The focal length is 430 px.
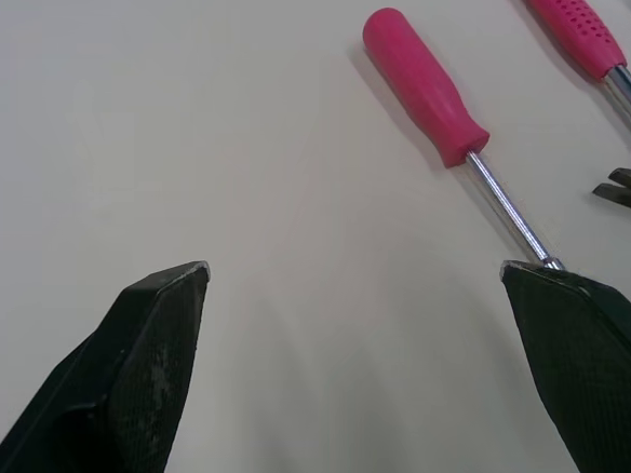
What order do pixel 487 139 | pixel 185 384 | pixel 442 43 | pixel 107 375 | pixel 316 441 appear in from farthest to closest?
pixel 442 43, pixel 487 139, pixel 316 441, pixel 185 384, pixel 107 375

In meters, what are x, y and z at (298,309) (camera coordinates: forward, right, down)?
(0.164, -0.007, 0.028)

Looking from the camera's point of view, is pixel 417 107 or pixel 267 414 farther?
pixel 417 107

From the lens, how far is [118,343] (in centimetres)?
6.2

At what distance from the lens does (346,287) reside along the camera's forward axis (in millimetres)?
167

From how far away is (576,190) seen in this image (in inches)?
7.11

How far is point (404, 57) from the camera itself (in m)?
0.194

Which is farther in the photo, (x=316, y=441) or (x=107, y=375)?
(x=316, y=441)

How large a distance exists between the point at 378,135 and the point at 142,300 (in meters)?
0.153

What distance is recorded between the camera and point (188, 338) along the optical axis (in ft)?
0.280

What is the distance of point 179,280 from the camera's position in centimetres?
8.2

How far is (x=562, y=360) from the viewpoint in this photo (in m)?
0.076

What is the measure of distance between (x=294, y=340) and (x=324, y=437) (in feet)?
0.115

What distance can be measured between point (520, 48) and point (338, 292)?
16.1 cm

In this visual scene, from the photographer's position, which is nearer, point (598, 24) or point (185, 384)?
point (185, 384)

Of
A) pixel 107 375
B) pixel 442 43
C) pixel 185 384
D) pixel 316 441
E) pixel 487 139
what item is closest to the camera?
pixel 107 375

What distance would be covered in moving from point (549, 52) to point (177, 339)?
228 mm

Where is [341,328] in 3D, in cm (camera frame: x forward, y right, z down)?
(16.1, 1.0, 3.5)

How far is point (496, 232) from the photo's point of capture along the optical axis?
17.4cm

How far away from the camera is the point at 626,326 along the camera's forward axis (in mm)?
64

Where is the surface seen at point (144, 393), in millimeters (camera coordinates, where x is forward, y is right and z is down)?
(65, -26, 24)

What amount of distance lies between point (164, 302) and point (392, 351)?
103 mm

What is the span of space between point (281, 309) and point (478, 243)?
0.083 metres
